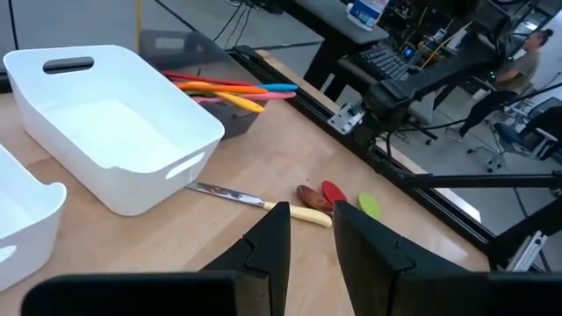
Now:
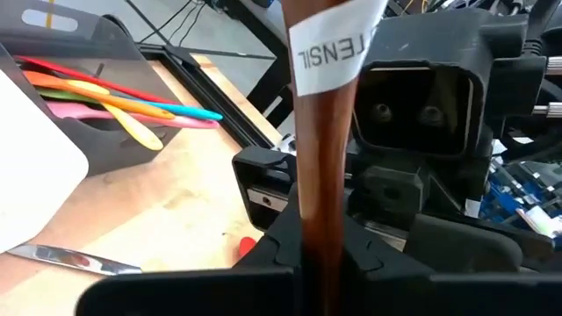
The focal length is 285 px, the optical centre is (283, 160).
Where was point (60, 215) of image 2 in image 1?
[204, 167]
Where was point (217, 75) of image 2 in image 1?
[276, 64]
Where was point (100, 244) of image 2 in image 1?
[231, 184]
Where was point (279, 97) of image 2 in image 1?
[332, 74]
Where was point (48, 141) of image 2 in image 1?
[199, 115]
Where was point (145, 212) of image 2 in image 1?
[251, 166]
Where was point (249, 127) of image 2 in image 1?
[312, 102]
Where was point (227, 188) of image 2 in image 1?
[304, 148]
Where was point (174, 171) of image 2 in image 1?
[263, 138]
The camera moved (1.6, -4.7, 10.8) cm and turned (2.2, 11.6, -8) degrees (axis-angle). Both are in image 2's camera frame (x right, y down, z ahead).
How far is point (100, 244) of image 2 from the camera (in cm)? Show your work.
Match in image 1: (231, 184)
Lens distortion: small
Without the rotation = (231, 184) rotated by (-2.2, -11.6, 8) degrees = (164, 185)
Parallax in x = 164 − 100 = 64 px
Pixels from centre = 164 − 283 = -119 px
Depth = (focal length × move right − pixels from centre × move ahead) ÷ parallax = (285 × 1.6 − (-119) × 10.8) ÷ 64 = (456 − (-1285.2)) ÷ 64 = 1741.2 ÷ 64 = 27.2 cm
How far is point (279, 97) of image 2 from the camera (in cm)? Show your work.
Match in image 1: (332, 74)
Lens distortion: small
Without the rotation = (332, 74) rotated by (-2.2, -11.6, 8) degrees = (284, 91)
Parallax in y = 91 − 97 = -6 px, too small to triangulate
Depth by eye ≈ 92.4 cm
